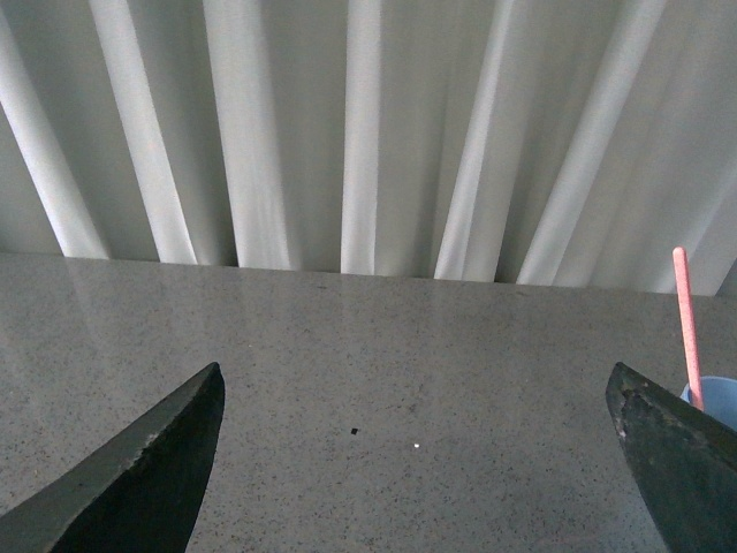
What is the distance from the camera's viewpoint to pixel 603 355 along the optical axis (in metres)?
0.530

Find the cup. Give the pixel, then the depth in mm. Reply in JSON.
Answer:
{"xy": [714, 395], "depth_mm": 359}

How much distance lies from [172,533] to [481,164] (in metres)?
0.523

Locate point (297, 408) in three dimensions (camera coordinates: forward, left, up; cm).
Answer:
(45.2, 6.9, -12.3)

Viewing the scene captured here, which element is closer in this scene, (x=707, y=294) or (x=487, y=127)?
(x=487, y=127)

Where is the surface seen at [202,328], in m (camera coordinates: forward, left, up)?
(0.556, 0.201, -0.055)

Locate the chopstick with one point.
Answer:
(688, 326)

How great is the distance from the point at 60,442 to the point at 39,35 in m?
0.462

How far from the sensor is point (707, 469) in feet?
0.238

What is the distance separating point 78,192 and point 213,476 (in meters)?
0.469

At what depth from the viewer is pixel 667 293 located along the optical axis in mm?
648

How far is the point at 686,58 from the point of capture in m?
0.490

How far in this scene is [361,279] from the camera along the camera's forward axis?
25.97 inches

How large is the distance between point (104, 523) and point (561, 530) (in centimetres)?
38.1

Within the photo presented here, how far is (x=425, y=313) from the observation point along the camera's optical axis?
0.592 metres

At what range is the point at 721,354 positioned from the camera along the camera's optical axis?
0.535 meters

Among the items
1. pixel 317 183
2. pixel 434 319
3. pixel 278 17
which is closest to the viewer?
pixel 278 17

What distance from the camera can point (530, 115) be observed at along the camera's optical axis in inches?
20.72

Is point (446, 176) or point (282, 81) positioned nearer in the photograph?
point (282, 81)
